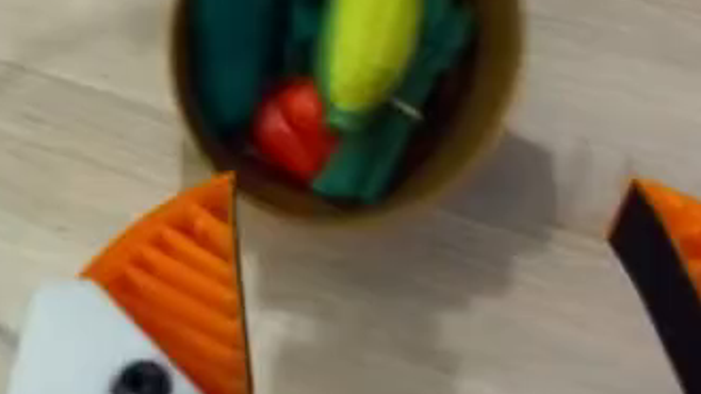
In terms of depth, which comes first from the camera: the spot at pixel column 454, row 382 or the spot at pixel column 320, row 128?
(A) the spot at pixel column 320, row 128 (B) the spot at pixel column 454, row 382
A
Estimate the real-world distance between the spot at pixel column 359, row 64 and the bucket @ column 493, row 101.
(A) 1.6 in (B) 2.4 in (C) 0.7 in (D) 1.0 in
B
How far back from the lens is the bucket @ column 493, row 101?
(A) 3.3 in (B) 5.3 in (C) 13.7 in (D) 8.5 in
C
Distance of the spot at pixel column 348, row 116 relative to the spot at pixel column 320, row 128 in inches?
0.6 in.
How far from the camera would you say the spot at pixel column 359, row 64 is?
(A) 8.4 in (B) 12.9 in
B
